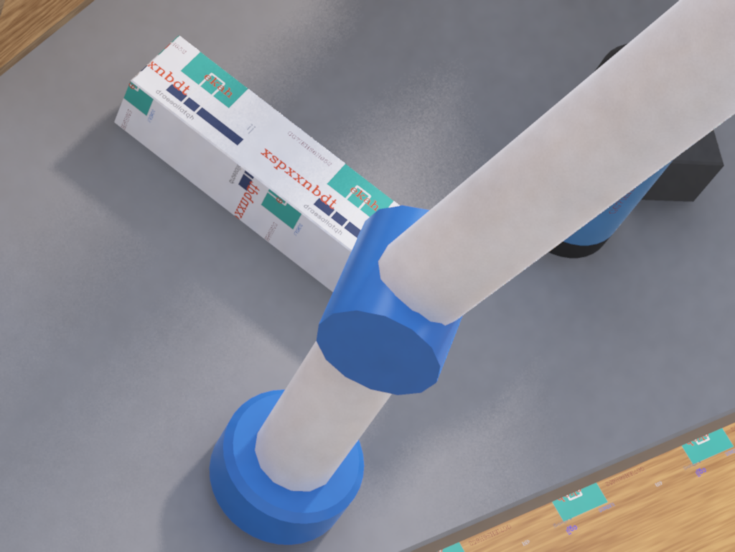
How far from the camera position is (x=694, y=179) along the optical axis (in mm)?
1192

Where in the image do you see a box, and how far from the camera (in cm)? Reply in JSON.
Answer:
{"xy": [250, 159], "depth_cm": 107.4}

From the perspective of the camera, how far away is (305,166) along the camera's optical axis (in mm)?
1084

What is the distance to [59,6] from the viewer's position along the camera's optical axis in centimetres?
112.4

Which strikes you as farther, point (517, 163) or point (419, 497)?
point (419, 497)

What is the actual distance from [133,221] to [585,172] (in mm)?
399

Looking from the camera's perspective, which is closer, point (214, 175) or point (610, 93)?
point (610, 93)

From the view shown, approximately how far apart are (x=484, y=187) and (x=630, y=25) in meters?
0.52

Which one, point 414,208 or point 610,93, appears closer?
point 610,93

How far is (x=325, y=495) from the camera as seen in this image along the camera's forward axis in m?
0.99

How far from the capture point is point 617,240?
46.60 inches

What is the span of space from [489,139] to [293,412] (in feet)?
1.01

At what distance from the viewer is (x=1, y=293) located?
1.03 m

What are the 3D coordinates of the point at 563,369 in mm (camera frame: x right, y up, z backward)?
(111, -53, -1123)

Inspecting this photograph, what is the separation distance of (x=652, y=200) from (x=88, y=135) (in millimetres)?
345

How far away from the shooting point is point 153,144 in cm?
110.1

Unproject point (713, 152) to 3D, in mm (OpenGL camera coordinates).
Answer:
(206, 73, -1184)

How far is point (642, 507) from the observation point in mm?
2231
